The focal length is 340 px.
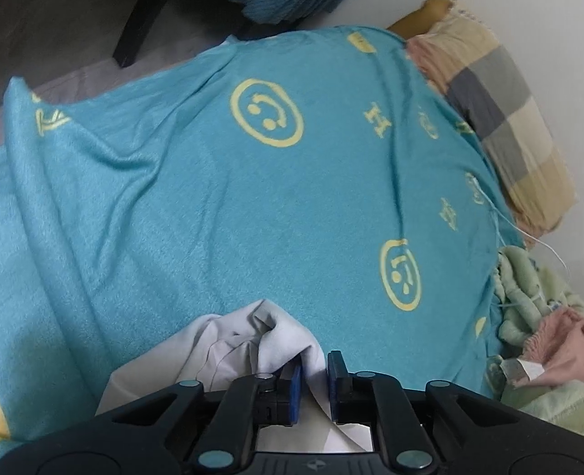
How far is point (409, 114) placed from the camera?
484mm

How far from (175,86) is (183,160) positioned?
75mm

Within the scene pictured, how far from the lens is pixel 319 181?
0.957ft

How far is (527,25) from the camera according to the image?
0.690 metres

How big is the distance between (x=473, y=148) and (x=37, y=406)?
0.825m

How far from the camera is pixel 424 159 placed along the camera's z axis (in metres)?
0.481

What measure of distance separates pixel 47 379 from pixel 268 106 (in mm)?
263

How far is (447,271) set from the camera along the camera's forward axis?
39.9 centimetres

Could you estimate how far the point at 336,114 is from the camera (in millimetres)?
358

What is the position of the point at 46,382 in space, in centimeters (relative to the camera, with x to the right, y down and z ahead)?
(-11.2, 6.0, 11.3)

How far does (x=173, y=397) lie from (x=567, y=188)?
1150 millimetres

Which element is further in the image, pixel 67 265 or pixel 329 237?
pixel 329 237

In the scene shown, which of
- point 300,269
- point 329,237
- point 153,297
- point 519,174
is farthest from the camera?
point 519,174

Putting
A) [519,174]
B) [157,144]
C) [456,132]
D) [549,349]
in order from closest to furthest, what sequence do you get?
1. [157,144]
2. [549,349]
3. [456,132]
4. [519,174]

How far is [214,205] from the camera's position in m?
0.213

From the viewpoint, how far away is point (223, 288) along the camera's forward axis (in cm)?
19.4

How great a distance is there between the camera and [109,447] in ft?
0.178

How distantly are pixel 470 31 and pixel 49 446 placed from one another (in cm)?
101.9

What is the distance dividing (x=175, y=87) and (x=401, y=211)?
10.29 inches

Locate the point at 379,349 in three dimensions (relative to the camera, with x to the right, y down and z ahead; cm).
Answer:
(7.2, 9.2, 26.3)

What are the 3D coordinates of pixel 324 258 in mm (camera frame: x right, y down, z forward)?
(25, 16, 259)

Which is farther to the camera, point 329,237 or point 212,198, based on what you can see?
point 329,237

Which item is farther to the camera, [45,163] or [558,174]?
[558,174]
